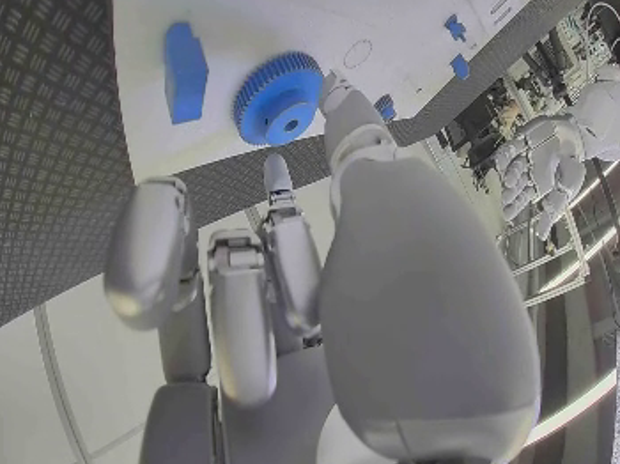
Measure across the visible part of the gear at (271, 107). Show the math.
True span ≈ 5.7 cm
Edge pixels: (242, 137), (316, 63)
Span in the image = √((316 − 242)² + (137 − 63)²) = 105 px
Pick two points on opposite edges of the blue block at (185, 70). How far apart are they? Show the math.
True span ≈ 3.2 cm
Edge pixels: (184, 21), (188, 120)
Span in the image = √((188 − 184)² + (120 − 21)²) = 99 px
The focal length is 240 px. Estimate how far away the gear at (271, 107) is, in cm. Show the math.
Depth = focal length × true span ÷ span in the image = 240 × 5.7 ÷ 105 = 13.0 cm
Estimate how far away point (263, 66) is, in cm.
11.9
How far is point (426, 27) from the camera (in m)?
0.181
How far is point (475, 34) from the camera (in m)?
0.245
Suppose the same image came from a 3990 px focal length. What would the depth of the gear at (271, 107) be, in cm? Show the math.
Depth = focal length × true span ÷ span in the image = 3990 × 5.7 ÷ 105 = 216.6 cm
